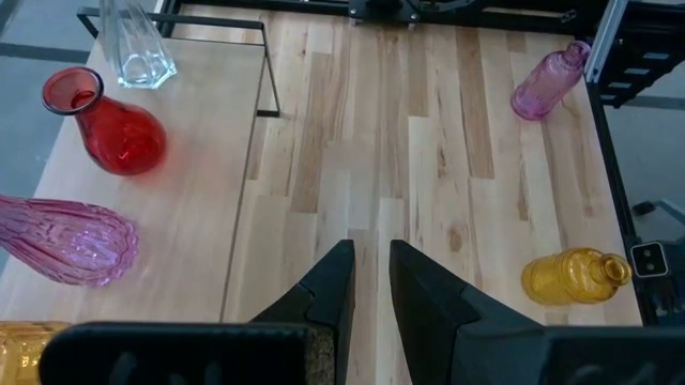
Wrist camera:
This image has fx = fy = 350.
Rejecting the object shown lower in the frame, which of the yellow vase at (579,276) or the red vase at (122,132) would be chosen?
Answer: the red vase
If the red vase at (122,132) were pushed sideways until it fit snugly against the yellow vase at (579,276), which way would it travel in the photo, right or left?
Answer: right
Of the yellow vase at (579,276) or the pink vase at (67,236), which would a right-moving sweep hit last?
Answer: the yellow vase
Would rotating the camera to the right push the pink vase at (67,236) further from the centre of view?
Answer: yes
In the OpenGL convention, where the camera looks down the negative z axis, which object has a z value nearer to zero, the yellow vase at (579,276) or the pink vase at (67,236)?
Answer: the pink vase
